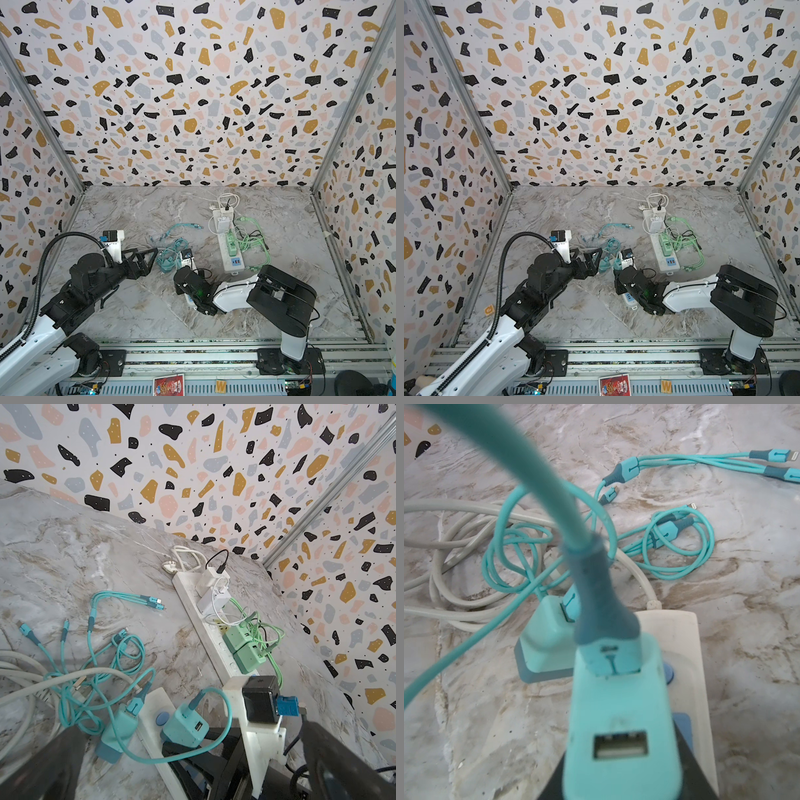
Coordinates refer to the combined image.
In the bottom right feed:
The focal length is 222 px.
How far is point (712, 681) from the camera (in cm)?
13.5
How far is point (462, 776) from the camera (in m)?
0.137
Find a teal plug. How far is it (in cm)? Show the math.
Location: (620, 730)
Edges: (569, 716), (672, 716)
Size in the image = 672 - 569 = 103 px
True size ~ 2.4 cm
Depth = focal length * true size / size in the image = 222 * 2.4 / 103 = 5.2 cm
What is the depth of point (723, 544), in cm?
18.0
